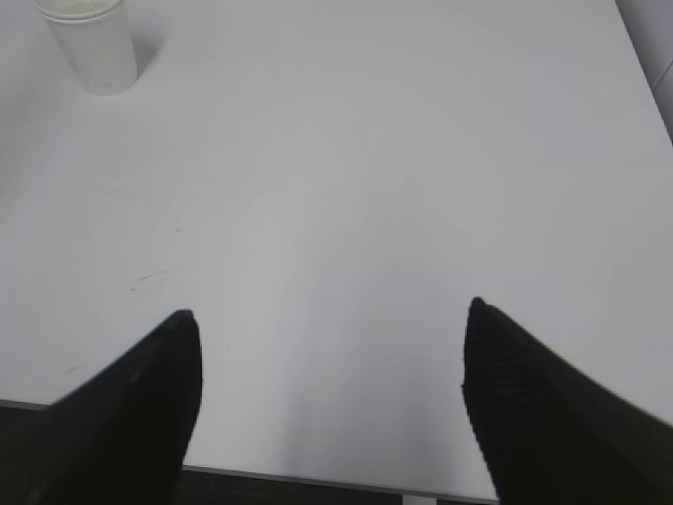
For this image, determine the depth of point (474, 448). I need it in cm.
32.3
what depth is point (177, 231) at
I need it in cm.
39.8
Which of point (444, 384) or point (20, 37) is the shorter distance from the camera?
point (444, 384)
Is point (70, 126) or point (151, 440) the nearer one?
point (151, 440)
Distance of point (268, 197) from the lens (cm)?
42.4
